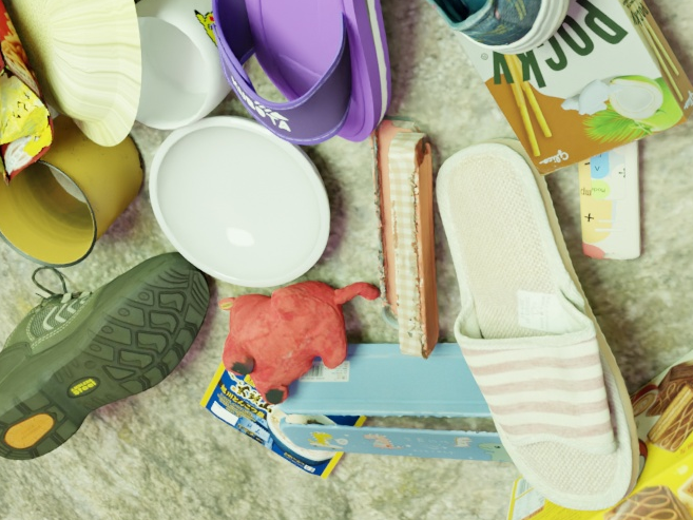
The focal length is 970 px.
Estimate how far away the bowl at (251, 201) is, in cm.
76.0
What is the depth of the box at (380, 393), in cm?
79.3
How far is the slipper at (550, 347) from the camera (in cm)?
66.3
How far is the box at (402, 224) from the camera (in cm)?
72.2
